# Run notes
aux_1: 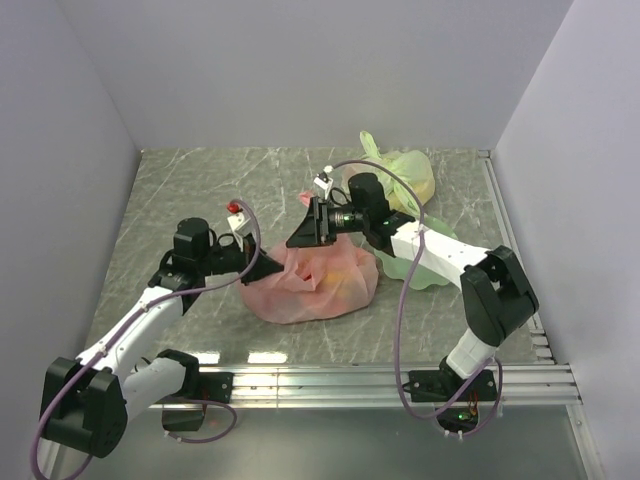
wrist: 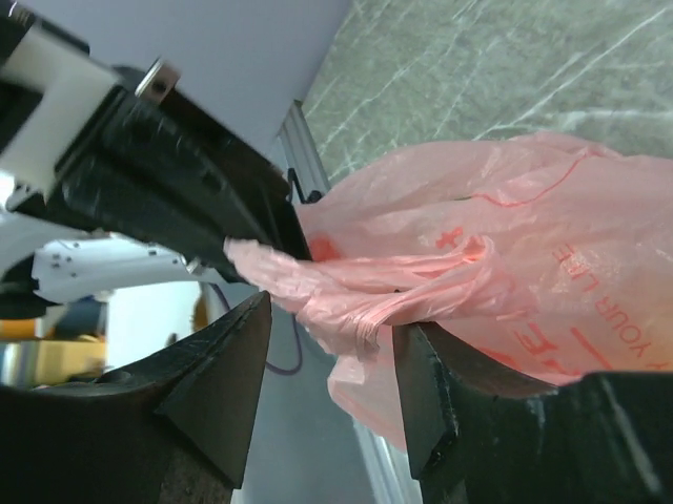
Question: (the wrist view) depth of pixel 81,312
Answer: 2.35m

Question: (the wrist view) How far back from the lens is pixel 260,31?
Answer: 0.58m

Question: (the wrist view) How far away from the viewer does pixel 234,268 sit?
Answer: 0.19m

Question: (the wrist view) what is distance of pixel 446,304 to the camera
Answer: 0.12m

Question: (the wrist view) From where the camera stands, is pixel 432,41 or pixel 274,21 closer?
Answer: pixel 432,41

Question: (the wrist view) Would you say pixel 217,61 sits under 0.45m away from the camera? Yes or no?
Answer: no

